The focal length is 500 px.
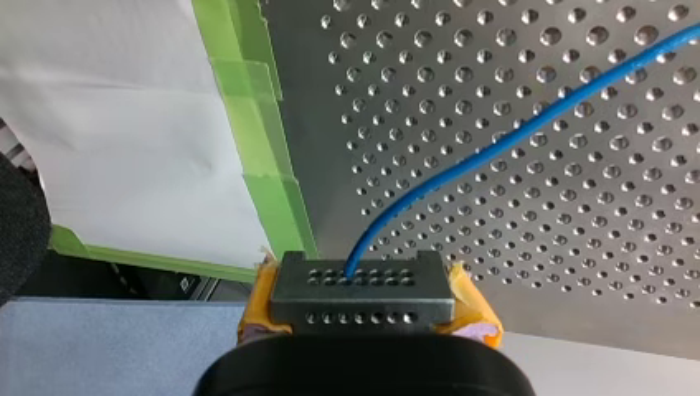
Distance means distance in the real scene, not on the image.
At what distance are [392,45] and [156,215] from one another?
0.28 metres

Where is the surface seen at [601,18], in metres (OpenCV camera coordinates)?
(0.112, -0.087, 0.224)

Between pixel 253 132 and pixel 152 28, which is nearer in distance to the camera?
pixel 152 28

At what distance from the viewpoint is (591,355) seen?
490 mm

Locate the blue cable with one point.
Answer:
(514,137)

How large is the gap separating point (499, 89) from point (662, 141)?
0.291 feet

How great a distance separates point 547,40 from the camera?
0.783 feet

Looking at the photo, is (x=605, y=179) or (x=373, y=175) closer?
(x=605, y=179)

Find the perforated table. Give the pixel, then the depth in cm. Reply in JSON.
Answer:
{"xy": [578, 205], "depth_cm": 30.2}

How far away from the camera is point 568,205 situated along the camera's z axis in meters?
0.30

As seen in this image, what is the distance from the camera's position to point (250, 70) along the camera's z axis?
30.0 cm

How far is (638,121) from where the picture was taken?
0.831 feet

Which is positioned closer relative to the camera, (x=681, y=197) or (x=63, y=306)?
(x=681, y=197)

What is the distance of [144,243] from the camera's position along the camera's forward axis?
0.49 m

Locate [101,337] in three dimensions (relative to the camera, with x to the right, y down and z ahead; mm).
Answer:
(-260, 130, 518)

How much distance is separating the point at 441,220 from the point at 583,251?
94 millimetres

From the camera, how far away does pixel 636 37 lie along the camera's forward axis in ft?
0.74

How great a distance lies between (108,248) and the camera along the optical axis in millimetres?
517

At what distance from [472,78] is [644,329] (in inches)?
9.55
